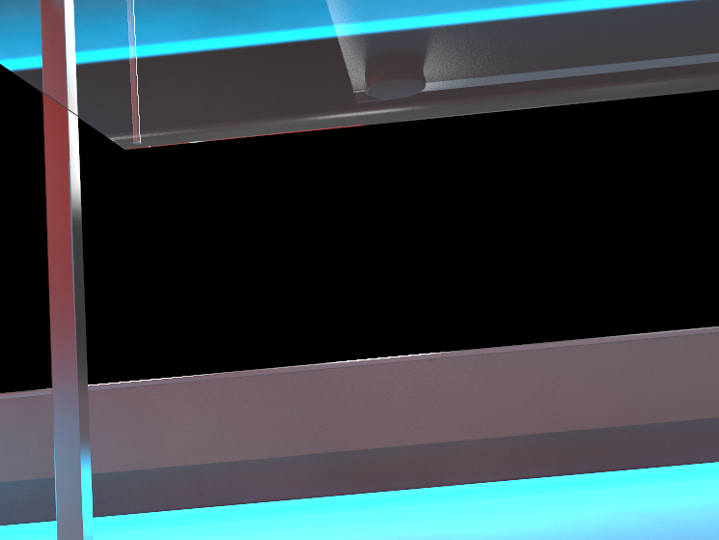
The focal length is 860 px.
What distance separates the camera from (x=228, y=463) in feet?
5.61

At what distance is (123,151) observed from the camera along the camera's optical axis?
243cm

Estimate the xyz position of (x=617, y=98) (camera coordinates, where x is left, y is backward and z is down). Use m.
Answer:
(-0.25, -0.82, -0.17)

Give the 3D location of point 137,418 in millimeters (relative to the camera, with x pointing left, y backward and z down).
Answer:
(389, -1534, 260)

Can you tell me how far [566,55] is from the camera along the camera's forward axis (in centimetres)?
69

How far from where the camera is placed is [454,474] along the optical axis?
5.48ft

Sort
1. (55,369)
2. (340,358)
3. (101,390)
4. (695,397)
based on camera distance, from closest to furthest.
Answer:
(55,369) < (695,397) < (101,390) < (340,358)

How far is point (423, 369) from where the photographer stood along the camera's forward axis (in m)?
1.50

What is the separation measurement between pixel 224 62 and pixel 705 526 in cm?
84

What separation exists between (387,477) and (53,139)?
41.0 inches

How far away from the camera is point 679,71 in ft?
2.48

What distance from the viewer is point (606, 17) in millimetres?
619

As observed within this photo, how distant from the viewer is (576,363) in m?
1.48

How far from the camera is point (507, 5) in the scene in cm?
58

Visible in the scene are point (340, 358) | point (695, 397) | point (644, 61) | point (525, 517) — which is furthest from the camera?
point (340, 358)

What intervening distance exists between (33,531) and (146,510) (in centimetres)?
21

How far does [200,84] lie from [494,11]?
0.25 metres

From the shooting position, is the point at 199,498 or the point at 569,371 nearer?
the point at 569,371

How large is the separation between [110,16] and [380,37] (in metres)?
0.19

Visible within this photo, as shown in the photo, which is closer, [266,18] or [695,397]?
[266,18]

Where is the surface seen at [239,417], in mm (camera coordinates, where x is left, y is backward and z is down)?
(208, -1517, 257)

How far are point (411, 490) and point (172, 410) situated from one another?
0.48 m
